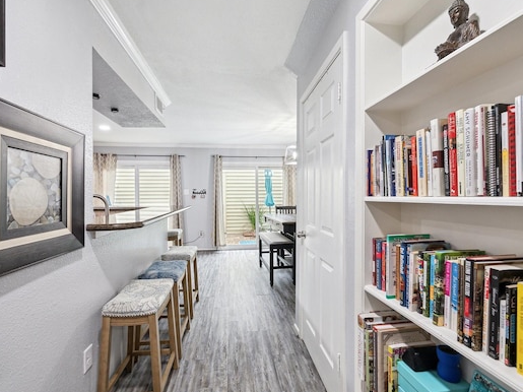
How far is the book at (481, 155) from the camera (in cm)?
76.4
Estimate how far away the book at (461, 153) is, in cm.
83.4
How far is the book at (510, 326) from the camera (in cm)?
69.4
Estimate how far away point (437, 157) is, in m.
0.926
